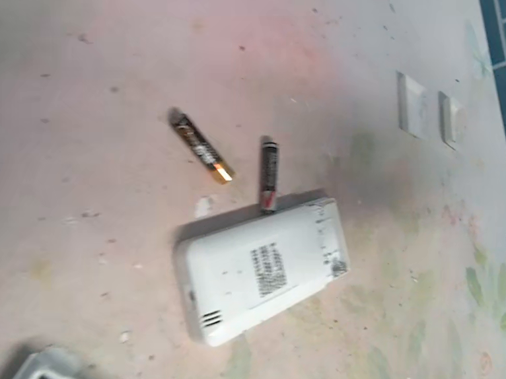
1. If a banner gradually covered the image from the bottom up, which of the gold-ended battery at 180,122 or the white casing at 228,306 would be hidden first? Format: JSON
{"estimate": "the white casing"}
2. If the screen darkens row by row starting at the top, which of the white casing at 228,306 or the gold-ended battery at 180,122 goes dark first? Format: JSON
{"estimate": "the gold-ended battery"}
